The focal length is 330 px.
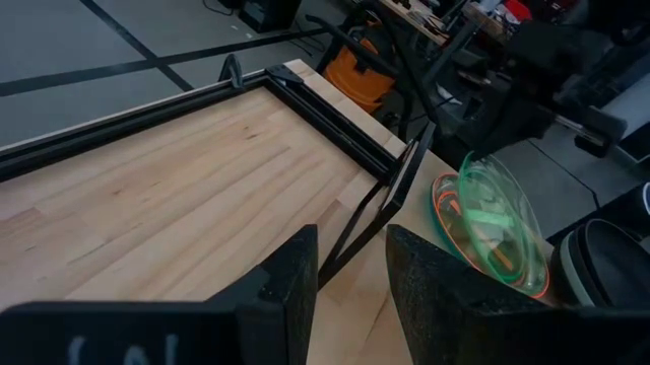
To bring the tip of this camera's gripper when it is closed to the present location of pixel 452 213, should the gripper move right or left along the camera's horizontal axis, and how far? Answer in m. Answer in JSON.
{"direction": "right", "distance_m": 0.122}

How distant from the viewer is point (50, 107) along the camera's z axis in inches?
52.65

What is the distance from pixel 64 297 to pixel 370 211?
0.403 metres

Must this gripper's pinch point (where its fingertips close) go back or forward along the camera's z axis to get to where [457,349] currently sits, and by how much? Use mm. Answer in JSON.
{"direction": "back", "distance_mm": 48}

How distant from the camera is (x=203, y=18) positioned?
2395 millimetres

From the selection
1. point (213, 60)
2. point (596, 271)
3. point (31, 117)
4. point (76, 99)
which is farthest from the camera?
point (213, 60)

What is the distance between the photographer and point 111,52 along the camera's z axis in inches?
67.46

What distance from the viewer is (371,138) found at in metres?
0.660

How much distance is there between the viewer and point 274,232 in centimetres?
42.9

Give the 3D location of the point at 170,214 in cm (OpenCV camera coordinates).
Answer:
(-18.0, 3.3, 37.5)

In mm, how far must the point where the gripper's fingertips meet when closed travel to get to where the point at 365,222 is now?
418

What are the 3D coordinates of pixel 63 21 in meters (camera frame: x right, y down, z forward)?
(-1.371, -0.853, 1.689)

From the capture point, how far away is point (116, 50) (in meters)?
1.741

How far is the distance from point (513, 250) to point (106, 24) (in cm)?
229.7

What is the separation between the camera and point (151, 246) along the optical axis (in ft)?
1.123

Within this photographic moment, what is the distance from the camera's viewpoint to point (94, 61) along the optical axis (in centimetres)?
161.8

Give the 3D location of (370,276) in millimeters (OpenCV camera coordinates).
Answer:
(59, 126, 459)

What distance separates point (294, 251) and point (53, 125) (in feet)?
5.401

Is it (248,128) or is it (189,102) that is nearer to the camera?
(189,102)

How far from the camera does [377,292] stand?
446mm

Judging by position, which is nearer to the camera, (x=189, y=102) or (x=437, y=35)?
(x=189, y=102)

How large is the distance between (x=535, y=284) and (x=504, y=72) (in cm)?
22.9

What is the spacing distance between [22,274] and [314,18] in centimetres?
231.6

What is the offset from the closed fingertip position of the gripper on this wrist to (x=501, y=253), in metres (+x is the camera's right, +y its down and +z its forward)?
(0.174, 0.053, 0.238)

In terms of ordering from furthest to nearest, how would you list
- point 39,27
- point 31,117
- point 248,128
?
point 39,27 > point 31,117 > point 248,128

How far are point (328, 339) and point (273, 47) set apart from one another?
263.4 cm

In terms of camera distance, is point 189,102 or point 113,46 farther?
point 113,46
